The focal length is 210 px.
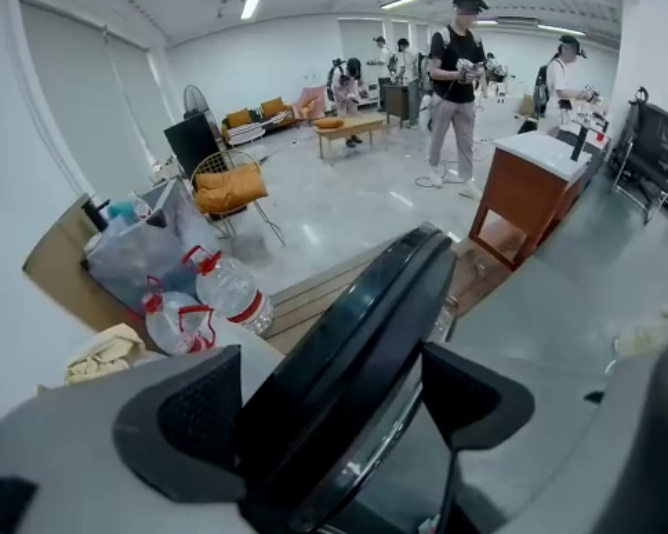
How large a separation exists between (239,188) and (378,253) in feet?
3.408

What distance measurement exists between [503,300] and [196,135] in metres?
2.437

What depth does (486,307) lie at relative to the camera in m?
0.758

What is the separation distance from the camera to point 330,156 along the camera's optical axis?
9.176 feet

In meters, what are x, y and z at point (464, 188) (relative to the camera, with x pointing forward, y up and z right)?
(1.814, 0.773, 1.324)

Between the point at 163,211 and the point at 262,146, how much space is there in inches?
124.60

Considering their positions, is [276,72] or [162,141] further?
[276,72]

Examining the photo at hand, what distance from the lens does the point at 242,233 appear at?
6.142 ft

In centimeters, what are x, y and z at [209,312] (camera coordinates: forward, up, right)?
(47.2, -11.8, -30.8)

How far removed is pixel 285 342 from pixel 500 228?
1.595m

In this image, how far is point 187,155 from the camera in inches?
59.33

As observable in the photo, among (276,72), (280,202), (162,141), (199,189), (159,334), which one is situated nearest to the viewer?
(159,334)

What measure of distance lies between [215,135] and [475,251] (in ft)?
7.611

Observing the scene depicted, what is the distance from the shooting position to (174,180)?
92.5cm

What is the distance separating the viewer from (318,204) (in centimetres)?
199.7

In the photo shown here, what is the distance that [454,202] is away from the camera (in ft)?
5.617

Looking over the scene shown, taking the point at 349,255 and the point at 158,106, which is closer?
the point at 349,255

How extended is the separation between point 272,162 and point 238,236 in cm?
183.5

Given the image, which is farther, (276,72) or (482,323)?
(276,72)

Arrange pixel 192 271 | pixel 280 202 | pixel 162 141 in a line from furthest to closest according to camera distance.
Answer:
pixel 162 141
pixel 280 202
pixel 192 271

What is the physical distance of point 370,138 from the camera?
9.546ft

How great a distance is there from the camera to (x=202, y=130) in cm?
142.9

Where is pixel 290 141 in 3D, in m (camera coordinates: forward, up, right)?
(3.656, 2.484, -0.872)
